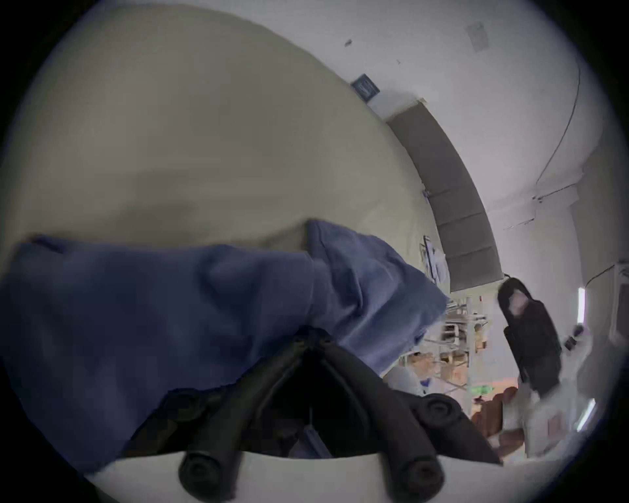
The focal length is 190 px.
point (450, 134) distance from viewpoint:
69.0 cm
more distant of point (354, 385) / point (471, 240):
point (471, 240)
sensor-to-point (460, 156) distance:
66.7 cm
point (460, 156) distance from point (332, 354):
107.8 cm
